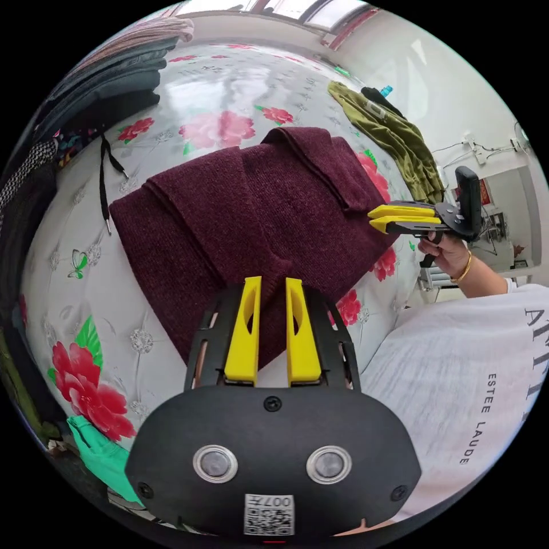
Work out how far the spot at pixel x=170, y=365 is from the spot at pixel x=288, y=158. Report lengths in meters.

They're about 0.347 m apart.

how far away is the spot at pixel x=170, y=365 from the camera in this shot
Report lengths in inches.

The spot at pixel x=170, y=365 sits about 6.3 in away.

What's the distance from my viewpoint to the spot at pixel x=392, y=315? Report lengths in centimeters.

The spot at pixel x=392, y=315 sits about 30.1 cm away.

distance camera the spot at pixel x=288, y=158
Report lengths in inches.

The depth is 8.5 in.

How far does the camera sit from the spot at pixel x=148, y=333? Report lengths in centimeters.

15.6 cm, roughly.

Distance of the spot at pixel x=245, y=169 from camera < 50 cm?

yep

